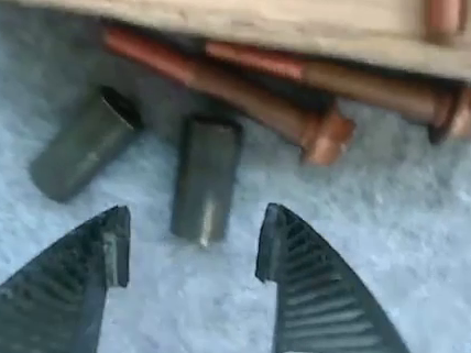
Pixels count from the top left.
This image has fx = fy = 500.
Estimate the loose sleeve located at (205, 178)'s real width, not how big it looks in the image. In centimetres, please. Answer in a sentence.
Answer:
The loose sleeve located at (205, 178) is roughly 1.8 centimetres across.
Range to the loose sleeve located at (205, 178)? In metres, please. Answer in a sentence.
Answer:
From where the picture was taken, the loose sleeve located at (205, 178) is about 0.153 metres away.
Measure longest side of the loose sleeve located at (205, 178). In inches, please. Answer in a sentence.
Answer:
The true length of the loose sleeve located at (205, 178), not its pixel size, is 1.6 inches.
